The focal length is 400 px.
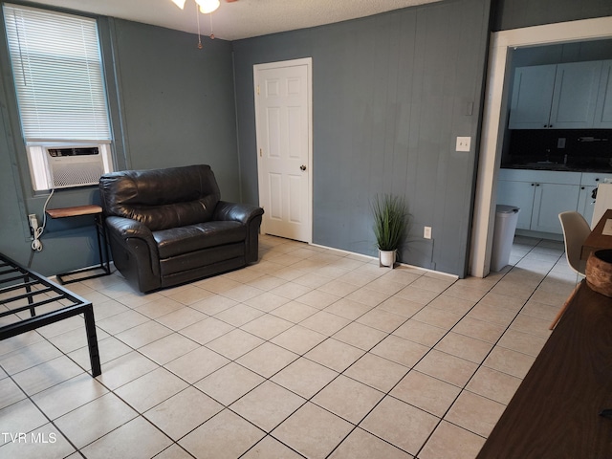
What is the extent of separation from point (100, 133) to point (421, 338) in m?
3.48

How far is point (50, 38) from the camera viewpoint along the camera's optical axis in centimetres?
348

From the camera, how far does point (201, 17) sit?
3824mm

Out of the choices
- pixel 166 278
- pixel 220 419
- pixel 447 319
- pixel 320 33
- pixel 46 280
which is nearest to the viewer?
pixel 220 419

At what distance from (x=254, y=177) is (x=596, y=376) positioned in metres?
4.49

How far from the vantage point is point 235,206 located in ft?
13.6

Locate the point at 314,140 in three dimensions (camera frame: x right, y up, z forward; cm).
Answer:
(9, 101, 448)

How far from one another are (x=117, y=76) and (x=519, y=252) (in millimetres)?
4633

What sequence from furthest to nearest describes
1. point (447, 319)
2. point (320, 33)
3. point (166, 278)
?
1. point (320, 33)
2. point (166, 278)
3. point (447, 319)

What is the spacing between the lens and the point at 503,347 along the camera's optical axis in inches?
99.1

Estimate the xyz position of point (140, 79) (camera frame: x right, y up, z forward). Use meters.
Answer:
(-1.70, 1.53, 4.08)

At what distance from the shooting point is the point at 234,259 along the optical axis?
3.89m

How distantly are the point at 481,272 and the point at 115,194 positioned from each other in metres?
3.45

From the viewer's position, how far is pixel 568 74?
467 cm

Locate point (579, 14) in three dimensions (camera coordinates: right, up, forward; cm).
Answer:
(200, 157, 292)

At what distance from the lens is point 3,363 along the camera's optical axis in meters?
2.40

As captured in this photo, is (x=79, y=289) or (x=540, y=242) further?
(x=540, y=242)

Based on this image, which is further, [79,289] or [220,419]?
[79,289]

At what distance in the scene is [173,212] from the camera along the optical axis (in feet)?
13.0

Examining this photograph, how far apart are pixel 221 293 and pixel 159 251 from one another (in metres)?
0.62

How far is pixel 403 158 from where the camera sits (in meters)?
3.85

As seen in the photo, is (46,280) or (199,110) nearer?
(46,280)

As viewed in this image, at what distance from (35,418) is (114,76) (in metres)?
3.16
